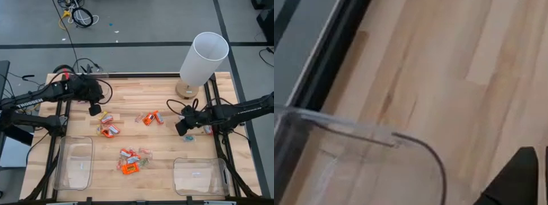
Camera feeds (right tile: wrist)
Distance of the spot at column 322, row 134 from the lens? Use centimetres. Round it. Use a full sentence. The spot at column 322, row 134 appears at a camera distance of 38 centimetres.
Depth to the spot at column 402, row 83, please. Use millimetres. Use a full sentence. The depth of the spot at column 402, row 83 is 362 millimetres.
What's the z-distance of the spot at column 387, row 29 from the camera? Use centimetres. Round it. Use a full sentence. The estimated depth of the spot at column 387, row 29 from the camera is 39 centimetres.
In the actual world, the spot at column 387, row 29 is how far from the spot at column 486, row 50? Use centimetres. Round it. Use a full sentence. The actual distance between the spot at column 387, row 29 and the spot at column 486, row 50 is close to 11 centimetres.
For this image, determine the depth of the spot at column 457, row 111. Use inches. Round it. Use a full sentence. The range from the camera to the spot at column 457, row 111 is 13 inches.
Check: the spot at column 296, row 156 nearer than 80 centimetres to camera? Yes.
